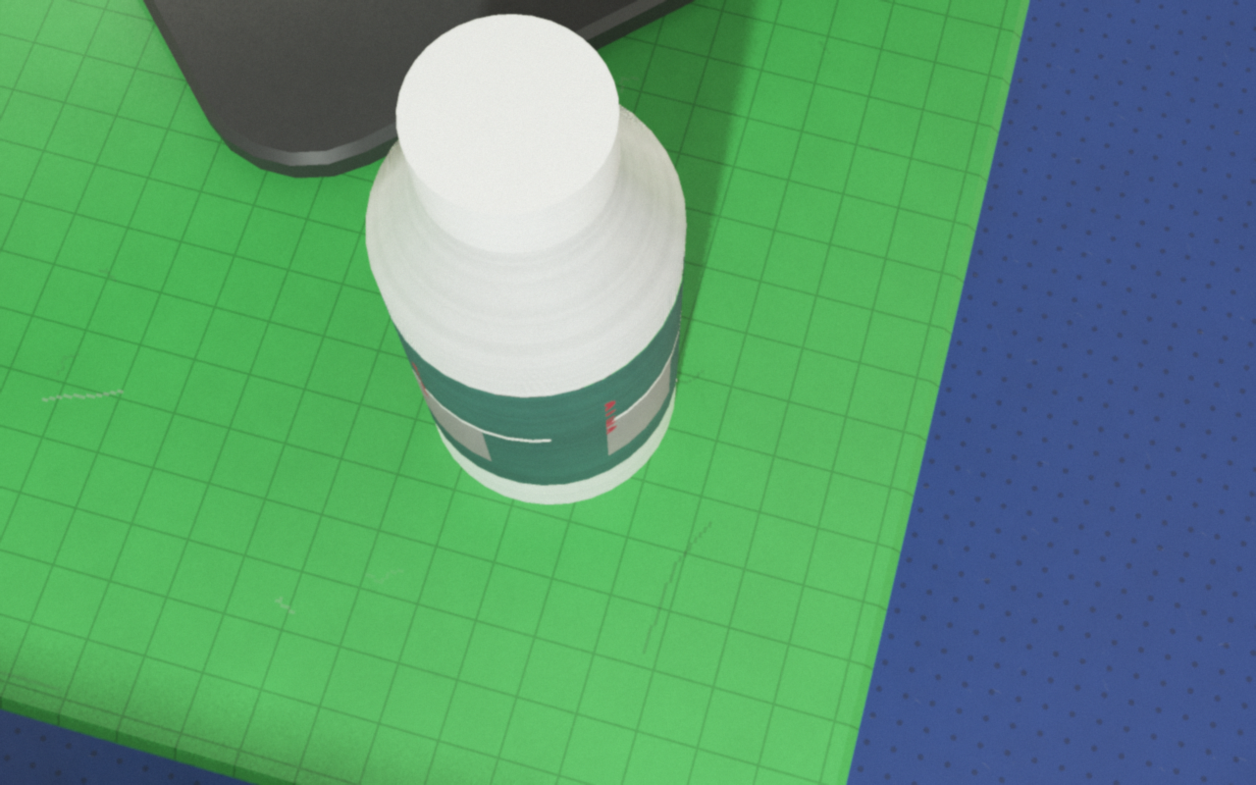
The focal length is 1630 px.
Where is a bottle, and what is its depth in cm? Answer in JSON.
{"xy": [531, 259], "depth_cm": 23.0}
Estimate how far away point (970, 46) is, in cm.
35.4
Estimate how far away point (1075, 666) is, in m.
1.013
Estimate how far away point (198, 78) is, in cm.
34.2
